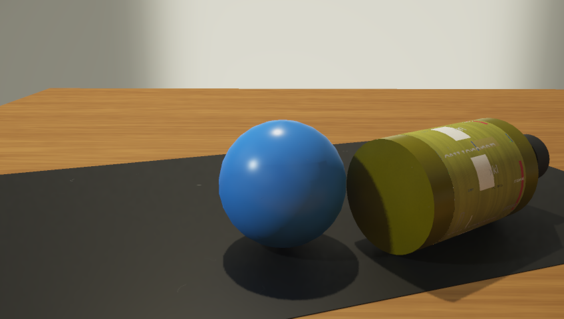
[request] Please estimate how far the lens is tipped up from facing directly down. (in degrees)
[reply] 74 degrees
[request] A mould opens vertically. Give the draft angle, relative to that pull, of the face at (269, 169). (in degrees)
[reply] 27 degrees
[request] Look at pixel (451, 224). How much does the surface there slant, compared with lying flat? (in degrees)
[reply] 71 degrees
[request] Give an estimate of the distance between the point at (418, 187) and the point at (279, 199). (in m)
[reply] 0.07 m
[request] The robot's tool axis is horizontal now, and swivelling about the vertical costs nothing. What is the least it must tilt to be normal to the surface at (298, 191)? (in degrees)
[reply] 13 degrees
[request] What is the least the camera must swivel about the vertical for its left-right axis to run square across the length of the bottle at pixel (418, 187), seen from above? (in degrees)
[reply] 54 degrees
